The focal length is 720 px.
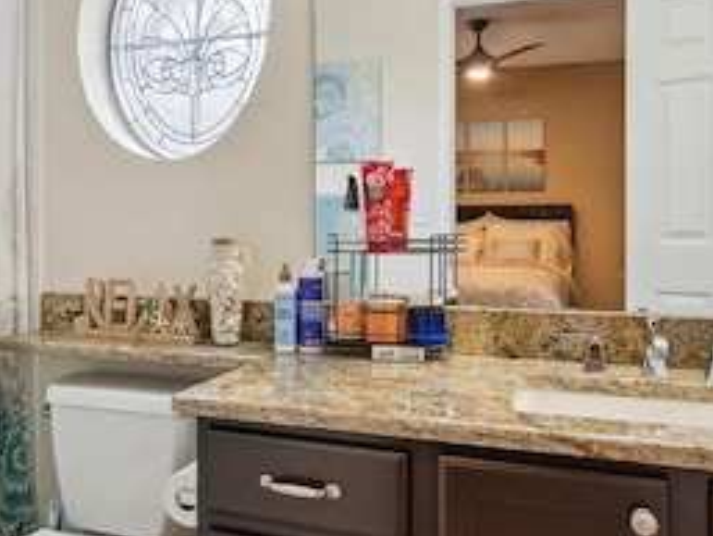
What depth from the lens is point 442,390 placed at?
1.33 metres

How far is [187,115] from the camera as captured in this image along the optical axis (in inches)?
80.8

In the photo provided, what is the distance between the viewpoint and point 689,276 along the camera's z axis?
1.54m

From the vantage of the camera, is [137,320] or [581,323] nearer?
[581,323]

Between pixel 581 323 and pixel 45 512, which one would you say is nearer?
pixel 581 323

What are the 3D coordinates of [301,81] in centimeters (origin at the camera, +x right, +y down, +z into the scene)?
(-15, -47, 178)

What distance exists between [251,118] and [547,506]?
1182mm

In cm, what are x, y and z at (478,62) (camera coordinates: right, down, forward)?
(26, -46, 160)

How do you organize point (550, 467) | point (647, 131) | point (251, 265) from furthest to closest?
point (251, 265) > point (647, 131) > point (550, 467)

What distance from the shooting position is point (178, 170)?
1.92 meters

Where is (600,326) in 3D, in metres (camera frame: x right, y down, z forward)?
(0.51, 0.12, 1.57)

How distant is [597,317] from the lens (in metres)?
1.58

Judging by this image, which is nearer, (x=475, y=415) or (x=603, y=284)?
(x=475, y=415)

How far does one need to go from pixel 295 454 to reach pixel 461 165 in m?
0.76

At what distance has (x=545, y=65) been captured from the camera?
61.7 inches

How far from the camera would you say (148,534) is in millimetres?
1703

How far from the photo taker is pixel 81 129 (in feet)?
6.59

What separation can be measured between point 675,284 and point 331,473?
33.2 inches

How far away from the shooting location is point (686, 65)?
149 cm

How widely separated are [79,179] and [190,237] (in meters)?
0.40

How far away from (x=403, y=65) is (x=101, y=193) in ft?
3.07

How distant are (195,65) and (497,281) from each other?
3.46ft

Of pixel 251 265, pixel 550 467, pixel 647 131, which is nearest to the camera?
pixel 550 467
